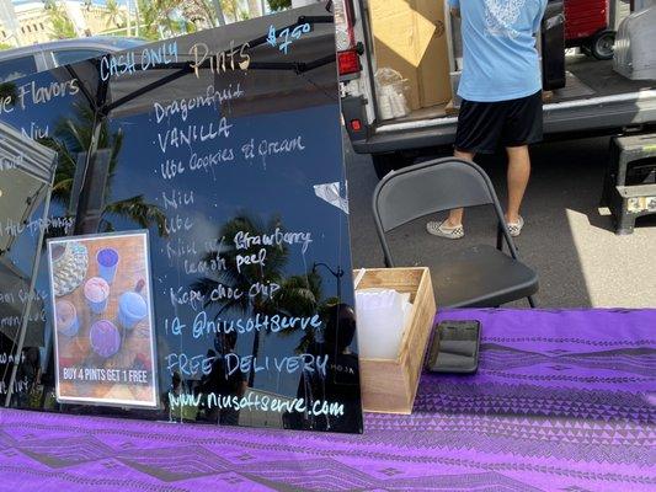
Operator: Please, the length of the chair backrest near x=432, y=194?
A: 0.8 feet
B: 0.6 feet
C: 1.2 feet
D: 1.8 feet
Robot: C
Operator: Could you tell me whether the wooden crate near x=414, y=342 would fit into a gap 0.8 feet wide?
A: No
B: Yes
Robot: B
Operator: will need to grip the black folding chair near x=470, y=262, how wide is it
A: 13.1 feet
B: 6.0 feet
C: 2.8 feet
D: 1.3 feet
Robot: D
